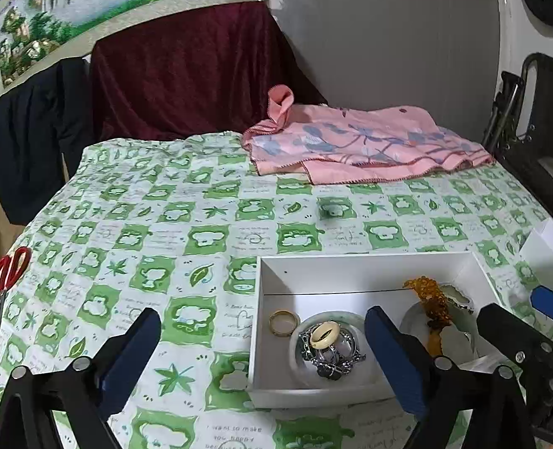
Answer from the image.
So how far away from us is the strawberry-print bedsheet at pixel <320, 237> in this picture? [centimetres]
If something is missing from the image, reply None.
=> None
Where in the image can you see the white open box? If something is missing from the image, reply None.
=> <367, 265>
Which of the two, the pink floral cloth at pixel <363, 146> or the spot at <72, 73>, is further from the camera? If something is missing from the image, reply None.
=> The spot at <72, 73>
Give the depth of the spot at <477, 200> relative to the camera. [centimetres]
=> 31.7 centimeters
